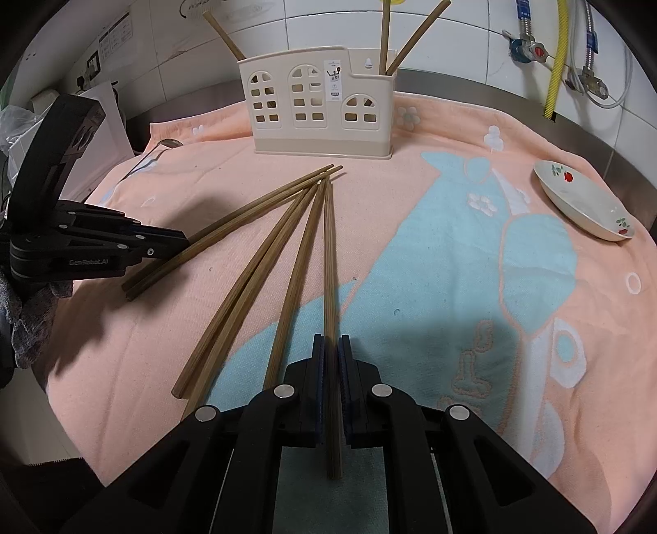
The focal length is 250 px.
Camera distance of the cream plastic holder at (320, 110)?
It's 0.250 m away.
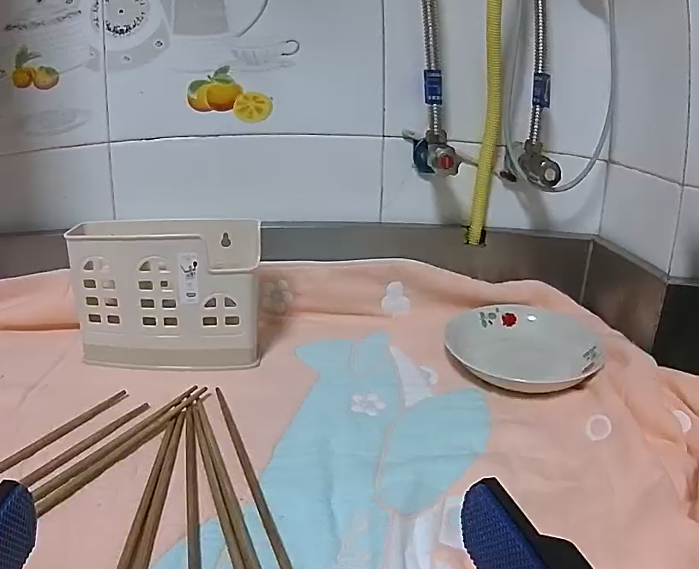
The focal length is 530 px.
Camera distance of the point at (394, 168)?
It's 0.646 m away.
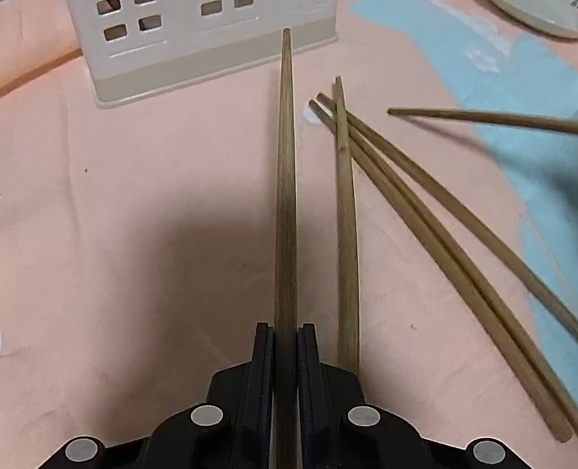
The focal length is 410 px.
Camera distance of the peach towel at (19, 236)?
It's 0.189 m away.
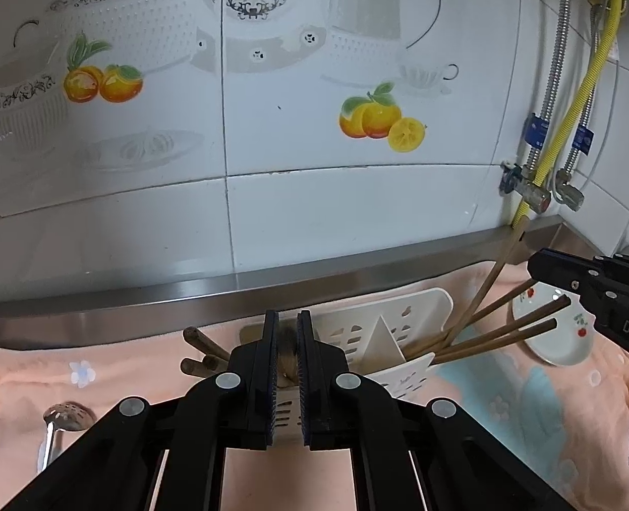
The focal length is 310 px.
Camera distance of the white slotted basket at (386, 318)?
It's 0.287 m away.
